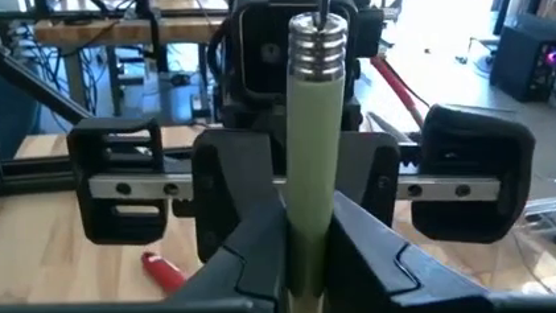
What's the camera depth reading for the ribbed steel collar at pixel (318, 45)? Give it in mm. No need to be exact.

71 millimeters

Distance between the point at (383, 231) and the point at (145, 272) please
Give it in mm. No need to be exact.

446 millimeters

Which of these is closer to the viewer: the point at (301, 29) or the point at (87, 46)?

the point at (301, 29)

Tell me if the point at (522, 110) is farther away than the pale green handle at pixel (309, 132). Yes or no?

yes

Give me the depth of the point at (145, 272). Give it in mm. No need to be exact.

480 millimeters

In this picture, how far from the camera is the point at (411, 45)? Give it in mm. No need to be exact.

4416 millimeters

